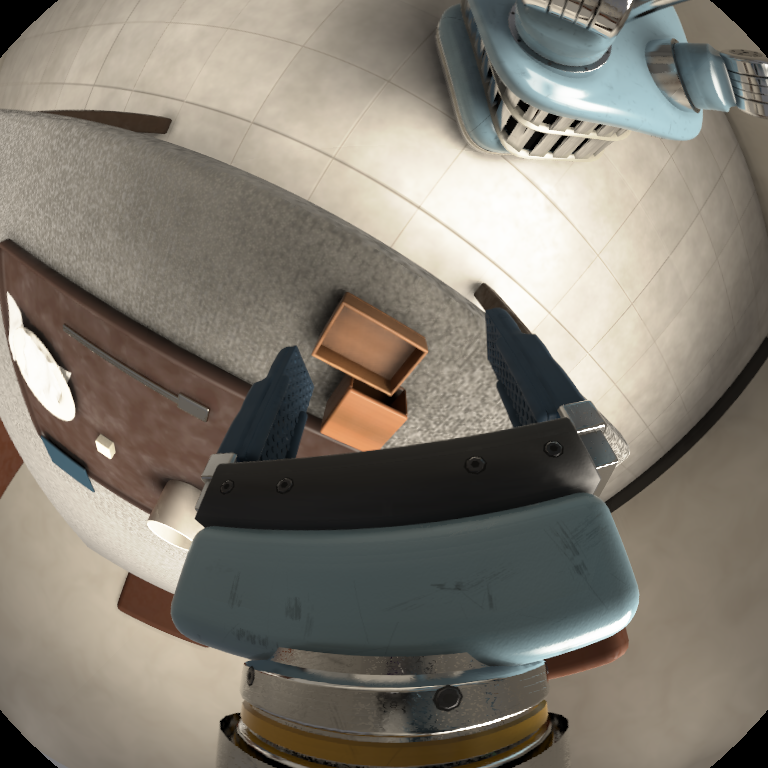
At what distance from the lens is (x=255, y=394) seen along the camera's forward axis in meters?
0.119

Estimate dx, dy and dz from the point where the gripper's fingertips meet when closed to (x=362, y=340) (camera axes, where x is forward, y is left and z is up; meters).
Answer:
(0.110, 0.023, 0.021)

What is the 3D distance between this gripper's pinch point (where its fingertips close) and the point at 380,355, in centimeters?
11.9

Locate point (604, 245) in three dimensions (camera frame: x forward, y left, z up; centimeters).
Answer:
(81.1, -79.4, 49.9)

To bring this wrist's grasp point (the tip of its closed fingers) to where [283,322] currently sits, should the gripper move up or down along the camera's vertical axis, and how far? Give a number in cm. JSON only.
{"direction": "up", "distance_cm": 3.8}

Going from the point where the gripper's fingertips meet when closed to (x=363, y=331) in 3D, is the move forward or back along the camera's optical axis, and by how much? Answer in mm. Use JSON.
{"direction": "forward", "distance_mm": 105}

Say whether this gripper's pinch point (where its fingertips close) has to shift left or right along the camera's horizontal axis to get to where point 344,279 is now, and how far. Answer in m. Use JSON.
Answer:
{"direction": "left", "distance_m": 0.037}

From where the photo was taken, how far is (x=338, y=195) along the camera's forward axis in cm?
78.0

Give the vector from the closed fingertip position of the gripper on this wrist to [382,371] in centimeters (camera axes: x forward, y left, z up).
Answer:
(12.9, 0.6, -0.6)

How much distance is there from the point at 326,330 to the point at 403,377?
3.01 inches

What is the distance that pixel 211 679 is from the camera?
1280 millimetres

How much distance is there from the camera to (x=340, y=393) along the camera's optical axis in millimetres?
270

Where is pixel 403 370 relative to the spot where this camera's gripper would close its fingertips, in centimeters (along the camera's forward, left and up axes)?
(11.3, -1.2, -0.5)

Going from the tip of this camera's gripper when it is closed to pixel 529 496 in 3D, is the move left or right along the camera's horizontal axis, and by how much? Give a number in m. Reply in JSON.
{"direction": "right", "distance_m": 0.023}

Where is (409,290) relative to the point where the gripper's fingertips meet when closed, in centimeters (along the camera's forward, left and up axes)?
(8.8, -1.6, 5.9)

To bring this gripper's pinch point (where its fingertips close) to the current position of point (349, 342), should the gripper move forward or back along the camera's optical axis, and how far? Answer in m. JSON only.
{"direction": "forward", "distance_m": 0.111}

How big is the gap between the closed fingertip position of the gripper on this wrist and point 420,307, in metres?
0.111

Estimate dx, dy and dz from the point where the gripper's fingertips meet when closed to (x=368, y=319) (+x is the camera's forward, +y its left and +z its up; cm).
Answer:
(7.5, 1.7, 3.2)

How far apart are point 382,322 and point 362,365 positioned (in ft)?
0.193

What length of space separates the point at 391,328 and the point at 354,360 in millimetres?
57
